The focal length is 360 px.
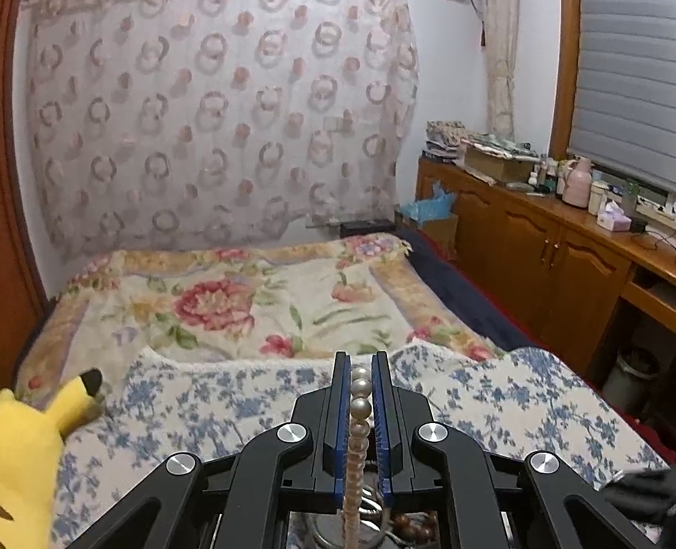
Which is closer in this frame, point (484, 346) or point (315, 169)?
point (484, 346)

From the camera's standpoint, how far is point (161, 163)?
5.695ft

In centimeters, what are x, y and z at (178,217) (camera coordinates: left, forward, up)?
(91.8, 191.0, 32.2)

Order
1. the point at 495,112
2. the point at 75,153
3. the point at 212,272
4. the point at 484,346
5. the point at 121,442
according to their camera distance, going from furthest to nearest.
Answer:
1. the point at 495,112
2. the point at 75,153
3. the point at 212,272
4. the point at 484,346
5. the point at 121,442

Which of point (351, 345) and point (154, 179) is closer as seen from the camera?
point (351, 345)

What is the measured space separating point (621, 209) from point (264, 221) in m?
1.910

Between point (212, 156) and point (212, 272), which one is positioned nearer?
point (212, 272)

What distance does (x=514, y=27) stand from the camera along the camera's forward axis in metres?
1.621

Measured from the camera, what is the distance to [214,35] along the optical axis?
1.525 m

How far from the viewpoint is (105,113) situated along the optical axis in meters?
1.490

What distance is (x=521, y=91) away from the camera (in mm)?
1788

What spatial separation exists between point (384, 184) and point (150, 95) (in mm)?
1519

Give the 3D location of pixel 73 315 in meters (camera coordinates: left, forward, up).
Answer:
(0.828, 0.891, -0.128)

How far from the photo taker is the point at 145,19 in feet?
4.382

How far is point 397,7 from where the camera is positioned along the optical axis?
1.720m

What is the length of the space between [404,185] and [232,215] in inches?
44.30

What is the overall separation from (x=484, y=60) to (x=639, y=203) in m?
1.428

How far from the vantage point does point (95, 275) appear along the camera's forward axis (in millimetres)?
1074

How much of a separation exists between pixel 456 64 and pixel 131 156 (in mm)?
2086

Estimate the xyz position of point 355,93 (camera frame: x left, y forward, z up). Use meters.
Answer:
(-0.088, 1.909, 1.059)

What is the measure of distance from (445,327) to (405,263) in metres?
0.409

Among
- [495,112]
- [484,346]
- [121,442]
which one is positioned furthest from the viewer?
[495,112]

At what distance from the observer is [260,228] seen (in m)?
2.124
